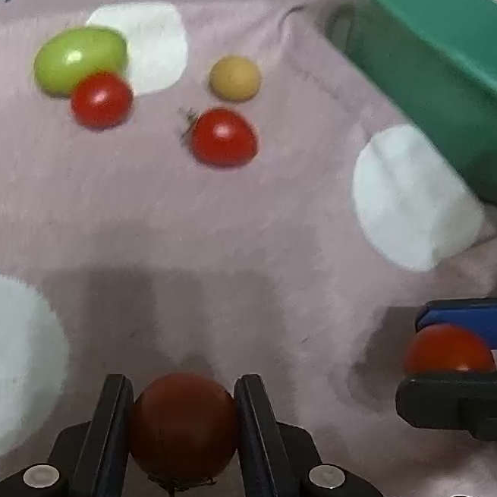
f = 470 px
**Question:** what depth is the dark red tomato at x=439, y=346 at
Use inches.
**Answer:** 4.9 in.

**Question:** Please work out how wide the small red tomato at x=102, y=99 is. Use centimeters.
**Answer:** roughly 3.0 cm

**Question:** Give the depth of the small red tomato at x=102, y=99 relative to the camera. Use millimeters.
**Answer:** 210 mm or so.

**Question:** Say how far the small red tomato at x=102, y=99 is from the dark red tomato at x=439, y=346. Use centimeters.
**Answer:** Just about 17.7 cm.

